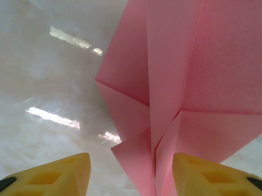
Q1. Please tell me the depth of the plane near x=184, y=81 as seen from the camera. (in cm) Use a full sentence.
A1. The plane near x=184, y=81 lies at roughly 10.5 cm from the camera.

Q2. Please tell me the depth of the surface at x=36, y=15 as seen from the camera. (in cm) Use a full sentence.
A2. The surface at x=36, y=15 lies at roughly 9.5 cm from the camera.

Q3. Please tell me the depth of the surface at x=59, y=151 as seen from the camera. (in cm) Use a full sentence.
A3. The surface at x=59, y=151 lies at roughly 12.1 cm from the camera.

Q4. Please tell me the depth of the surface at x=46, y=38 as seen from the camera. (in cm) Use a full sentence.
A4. The surface at x=46, y=38 lies at roughly 9.9 cm from the camera.

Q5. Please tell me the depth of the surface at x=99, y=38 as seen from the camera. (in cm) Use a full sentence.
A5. The surface at x=99, y=38 lies at roughly 10.1 cm from the camera.

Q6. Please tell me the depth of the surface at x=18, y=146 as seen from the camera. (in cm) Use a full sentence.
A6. The surface at x=18, y=146 lies at roughly 11.9 cm from the camera.

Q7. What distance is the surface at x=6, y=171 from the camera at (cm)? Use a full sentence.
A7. The picture puts the surface at x=6, y=171 at a depth of 12.4 cm.

